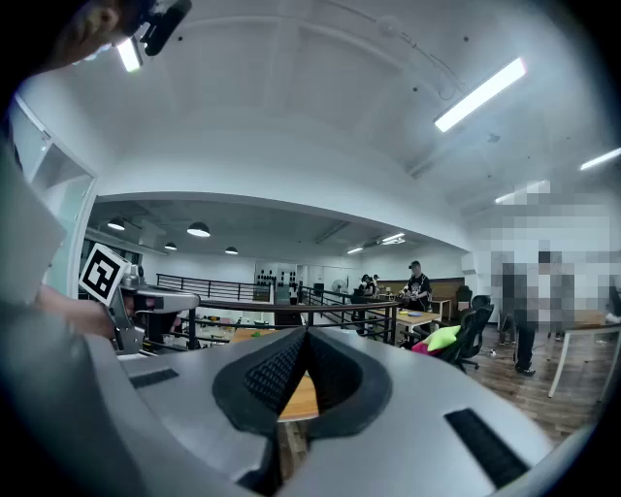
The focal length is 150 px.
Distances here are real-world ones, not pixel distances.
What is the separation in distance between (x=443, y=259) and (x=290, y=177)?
513.7cm

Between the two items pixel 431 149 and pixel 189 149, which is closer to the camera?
pixel 189 149

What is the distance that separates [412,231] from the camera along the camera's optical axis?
215.5 cm

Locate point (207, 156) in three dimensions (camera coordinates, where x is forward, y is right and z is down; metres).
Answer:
(1.388, -1.276, -1.204)

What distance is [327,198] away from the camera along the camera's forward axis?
1752 millimetres

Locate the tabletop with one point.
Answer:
[296,396]

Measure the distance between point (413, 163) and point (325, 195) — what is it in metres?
2.159

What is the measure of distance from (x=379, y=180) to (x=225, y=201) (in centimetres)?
230.7

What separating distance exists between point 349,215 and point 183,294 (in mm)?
1899

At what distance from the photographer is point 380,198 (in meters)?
2.057

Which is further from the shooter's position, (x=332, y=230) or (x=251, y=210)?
(x=332, y=230)

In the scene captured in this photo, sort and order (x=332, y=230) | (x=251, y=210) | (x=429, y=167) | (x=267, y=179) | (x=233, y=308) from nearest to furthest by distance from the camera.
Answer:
(x=233, y=308), (x=267, y=179), (x=429, y=167), (x=251, y=210), (x=332, y=230)

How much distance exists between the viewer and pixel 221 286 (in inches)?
227.30

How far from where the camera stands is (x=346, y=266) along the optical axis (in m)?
6.859

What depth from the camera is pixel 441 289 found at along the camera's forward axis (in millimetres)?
3695

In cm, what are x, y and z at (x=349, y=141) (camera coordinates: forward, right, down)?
(205.4, 65.3, -189.2)

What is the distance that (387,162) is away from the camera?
7.427 ft

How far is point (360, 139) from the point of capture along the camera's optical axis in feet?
6.626
